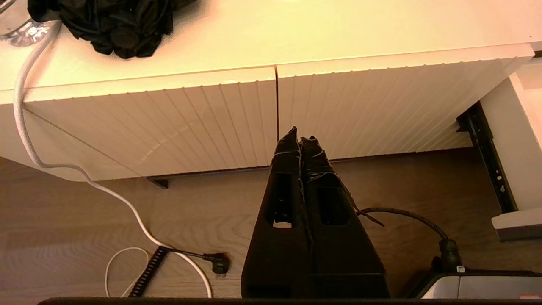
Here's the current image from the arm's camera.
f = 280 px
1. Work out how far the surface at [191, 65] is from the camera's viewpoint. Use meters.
0.345
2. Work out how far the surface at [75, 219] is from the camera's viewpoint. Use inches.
35.8
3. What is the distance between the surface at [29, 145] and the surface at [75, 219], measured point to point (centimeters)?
64.0
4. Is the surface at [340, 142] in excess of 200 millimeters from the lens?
Yes
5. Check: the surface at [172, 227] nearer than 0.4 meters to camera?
No
